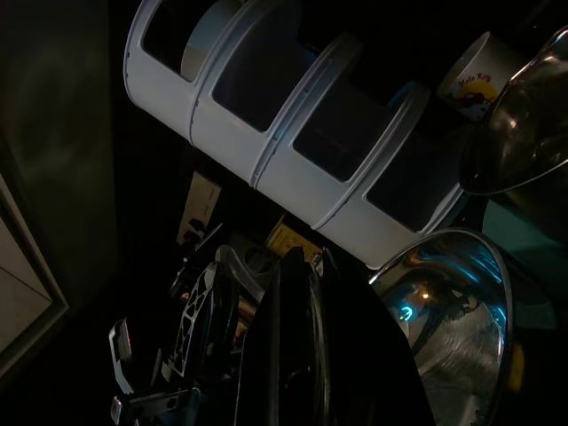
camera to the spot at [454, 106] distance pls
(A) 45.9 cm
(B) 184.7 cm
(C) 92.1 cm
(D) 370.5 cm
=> A
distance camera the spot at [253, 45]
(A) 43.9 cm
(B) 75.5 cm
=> A
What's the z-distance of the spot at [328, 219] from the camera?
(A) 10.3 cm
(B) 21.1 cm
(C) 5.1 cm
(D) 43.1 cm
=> D
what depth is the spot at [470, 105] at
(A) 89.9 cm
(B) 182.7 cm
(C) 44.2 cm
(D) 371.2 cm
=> C
